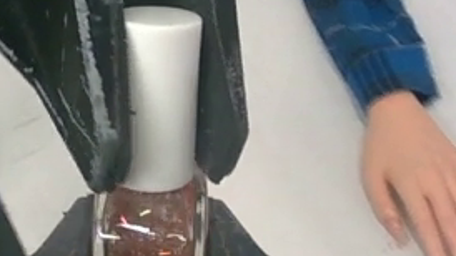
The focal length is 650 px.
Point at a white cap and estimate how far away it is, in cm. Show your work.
Position in the image: (162, 87)
Opposite edges: (159, 190), (163, 7)
Span in the image = sqrt((163 - 159)^2 + (190 - 7)^2) = 183 px
Actual span: about 3.0 cm
Depth = focal length * actual span / span in the image = 650 * 3.0 / 183 = 10.7 cm
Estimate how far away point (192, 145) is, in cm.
11.2
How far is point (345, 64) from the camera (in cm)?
65.0
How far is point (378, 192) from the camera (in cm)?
57.3
